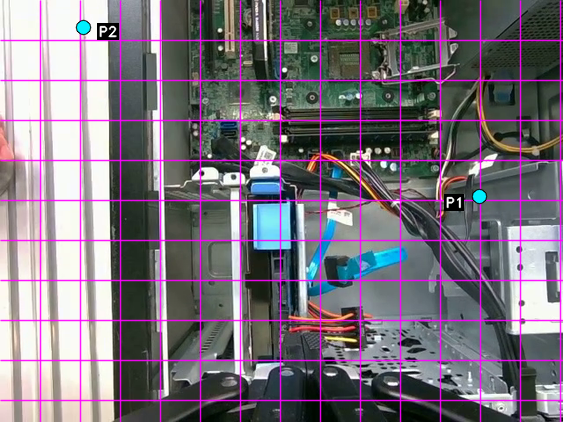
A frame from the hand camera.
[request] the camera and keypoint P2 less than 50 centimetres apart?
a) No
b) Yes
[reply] b
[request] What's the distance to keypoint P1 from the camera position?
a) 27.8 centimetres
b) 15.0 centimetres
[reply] a
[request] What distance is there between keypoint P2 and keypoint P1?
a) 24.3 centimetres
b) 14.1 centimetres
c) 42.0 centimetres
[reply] c
